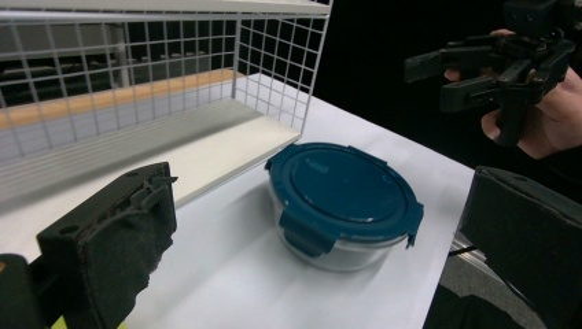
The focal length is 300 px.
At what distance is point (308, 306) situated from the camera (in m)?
0.253

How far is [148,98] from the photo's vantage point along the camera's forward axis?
19.90 inches

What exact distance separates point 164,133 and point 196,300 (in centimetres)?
24.1

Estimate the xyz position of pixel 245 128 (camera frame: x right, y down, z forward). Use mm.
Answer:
(-71, -56, 456)

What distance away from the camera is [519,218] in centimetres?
7.2

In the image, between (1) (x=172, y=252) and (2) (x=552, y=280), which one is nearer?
(2) (x=552, y=280)

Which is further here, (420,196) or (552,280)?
(420,196)

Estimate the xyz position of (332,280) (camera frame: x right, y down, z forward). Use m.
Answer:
(0.039, 0.108, 0.278)

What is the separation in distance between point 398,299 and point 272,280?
11.9cm

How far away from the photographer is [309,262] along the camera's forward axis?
11.45 inches

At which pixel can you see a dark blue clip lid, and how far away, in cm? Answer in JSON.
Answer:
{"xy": [343, 196], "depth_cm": 27.4}

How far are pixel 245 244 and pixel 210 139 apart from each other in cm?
17.7

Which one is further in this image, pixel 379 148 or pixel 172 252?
pixel 379 148

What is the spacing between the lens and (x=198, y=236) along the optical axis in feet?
0.956

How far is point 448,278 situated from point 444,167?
0.893 metres

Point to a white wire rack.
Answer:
(136, 89)

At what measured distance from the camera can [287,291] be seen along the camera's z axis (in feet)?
0.857

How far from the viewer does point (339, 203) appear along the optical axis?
0.264 meters

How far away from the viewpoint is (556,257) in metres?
0.064
